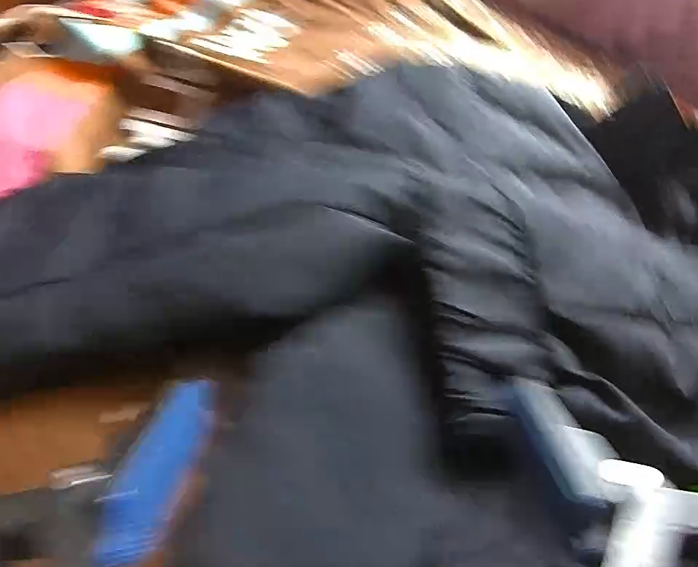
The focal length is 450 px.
Give the depth of point (7,468) relative to the camera. Reply in plain English. It's about 119 mm away.
Give the depth of point (387,426) relative to the camera. Reply in plain English. It's about 132 mm away.
Give the depth of point (384,185) relative to the camera. Reply in plain English. It's about 196 mm away.
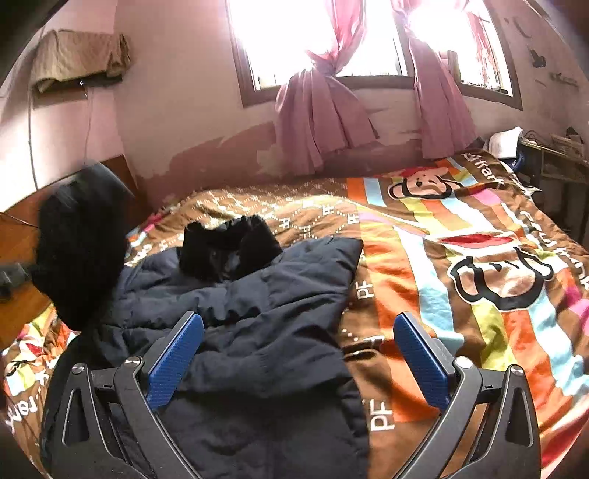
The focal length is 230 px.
Give the depth of point (358,244) relative to the camera. Reply in plain English. It's about 343 mm away.
Give the depth of point (193,184) relative to the camera. Reply in plain English. It's about 1237 mm away.
Give the depth of point (266,260) relative to the camera. Reply in plain English. It's about 415 mm away.
